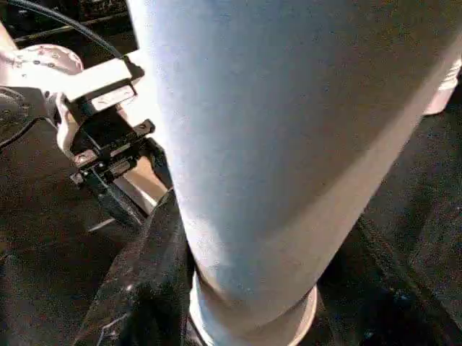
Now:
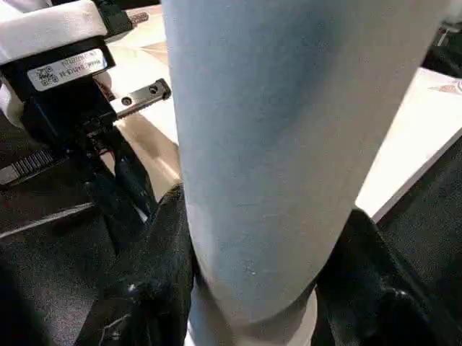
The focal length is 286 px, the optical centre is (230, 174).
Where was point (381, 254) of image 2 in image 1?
on the gripper
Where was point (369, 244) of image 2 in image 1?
on the gripper
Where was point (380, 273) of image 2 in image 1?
on the gripper
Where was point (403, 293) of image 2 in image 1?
on the gripper
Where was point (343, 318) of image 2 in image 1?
on the gripper
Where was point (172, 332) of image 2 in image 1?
on the gripper
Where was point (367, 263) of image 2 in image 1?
on the gripper
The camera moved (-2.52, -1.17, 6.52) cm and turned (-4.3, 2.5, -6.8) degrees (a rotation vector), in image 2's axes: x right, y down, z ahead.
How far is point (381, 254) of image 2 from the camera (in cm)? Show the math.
In image 1: it moves with the camera, so can't triangulate
Depth ≈ 6.7 cm
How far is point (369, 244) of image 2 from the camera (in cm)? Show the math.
In image 1: it moves with the camera, so can't triangulate
Depth ≈ 7.0 cm
